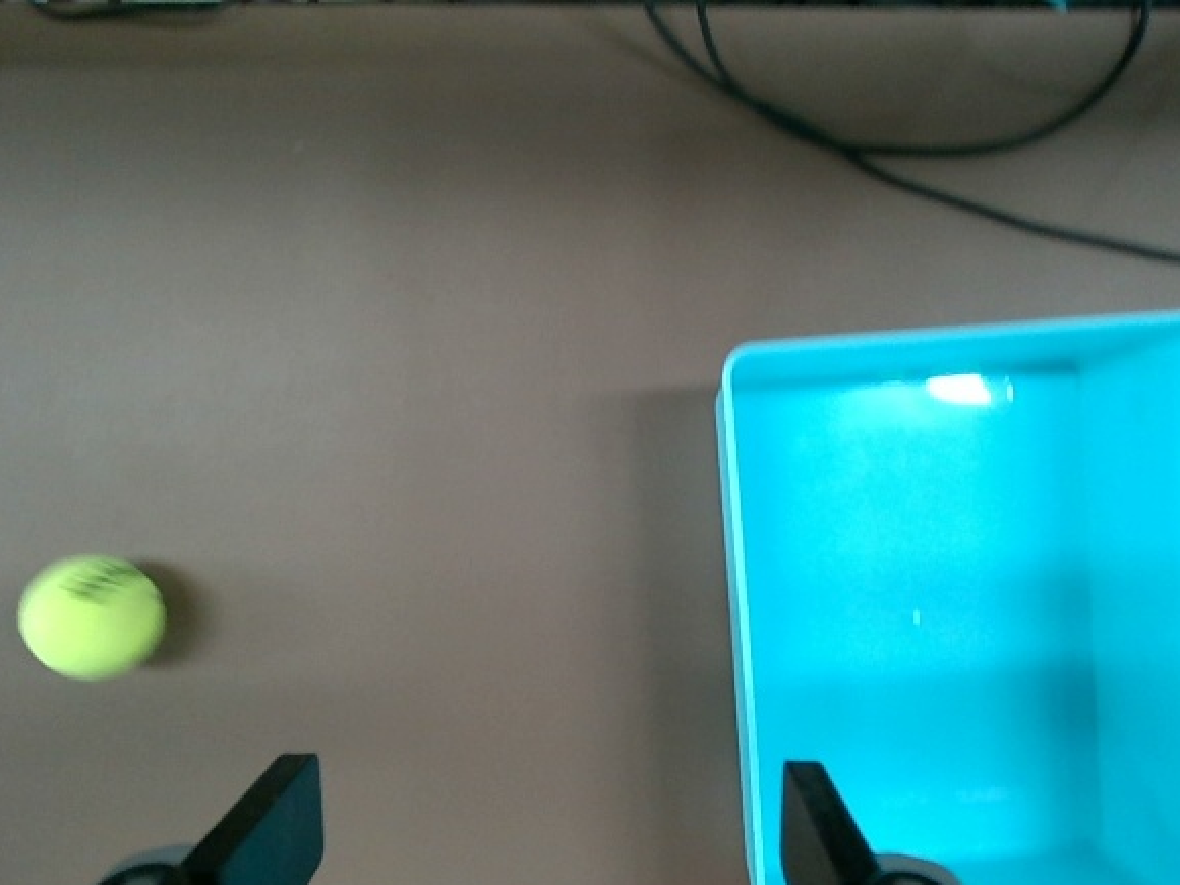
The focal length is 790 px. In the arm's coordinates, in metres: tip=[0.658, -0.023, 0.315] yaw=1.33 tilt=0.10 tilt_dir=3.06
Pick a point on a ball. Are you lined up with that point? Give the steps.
Ball: pixel (92, 617)
Going straight down, the gripper lands at: (594, 581)
Gap right in the picture ≈ -0.274 m
Gap up in the picture ≈ -0.011 m
Picture right, in the arm's axes = (cos(yaw), sin(yaw)) = (cos(1.33), sin(1.33)) = (0.238, 0.971)
Picture up, in the arm's axes = (-sin(yaw), cos(yaw)) = (-0.971, 0.238)
Move = gap right × picture right + gap up × picture up = -0.274 × (0.238, 0.971) + (-0.011) × (-0.971, 0.238) = (-0.055, -0.269) m
New position = tip + move = (0.658, -0.023) + (-0.055, -0.269) = (0.603, -0.292) m
Length of the move = √((-0.055)² + (-0.269)²) = 0.275 m
Lined up (within 0.02 m)? 0.275 ≥ 0.02, so no
